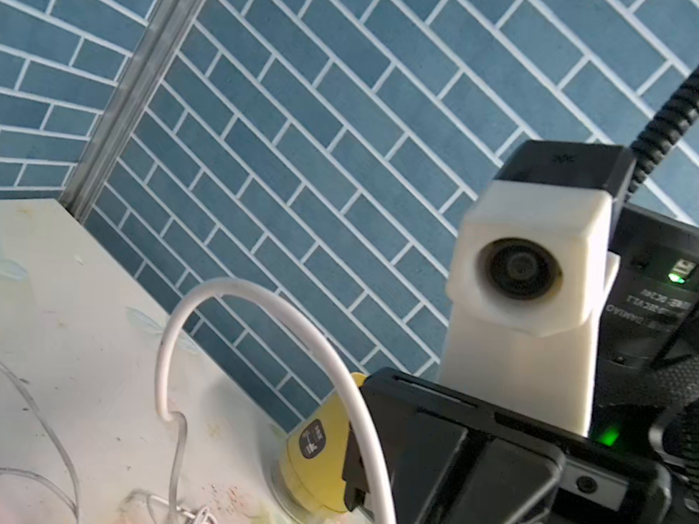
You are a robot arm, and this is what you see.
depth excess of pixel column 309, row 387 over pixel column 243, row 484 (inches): 7.3
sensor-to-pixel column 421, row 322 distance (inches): 26.1
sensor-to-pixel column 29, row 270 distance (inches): 19.9
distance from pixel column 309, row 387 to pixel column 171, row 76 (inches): 17.8
